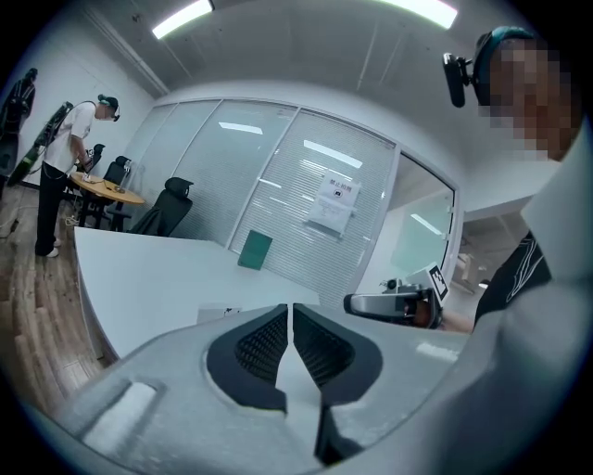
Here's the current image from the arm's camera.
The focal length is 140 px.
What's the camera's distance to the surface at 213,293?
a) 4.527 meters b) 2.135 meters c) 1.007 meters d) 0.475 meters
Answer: d)
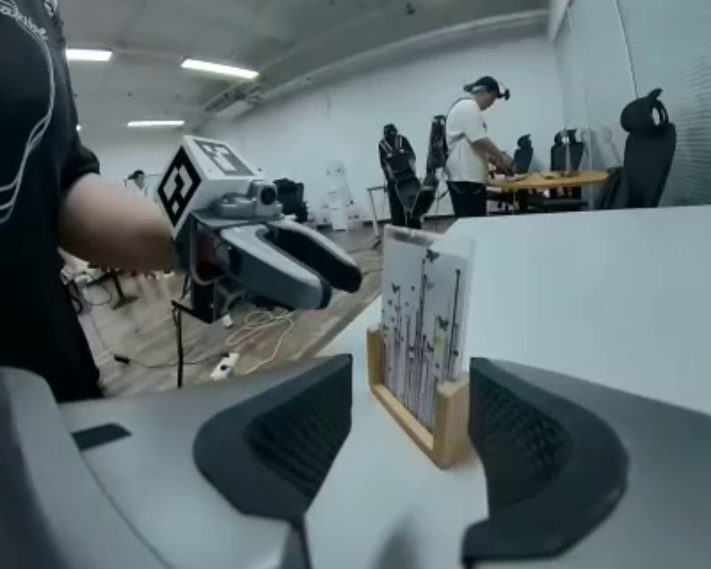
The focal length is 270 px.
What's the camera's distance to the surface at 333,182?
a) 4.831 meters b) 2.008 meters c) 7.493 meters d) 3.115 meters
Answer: a)
